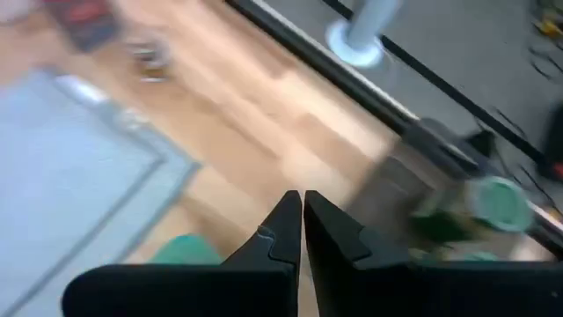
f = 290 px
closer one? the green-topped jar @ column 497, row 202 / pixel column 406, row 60 green-topped jar @ column 497, row 202
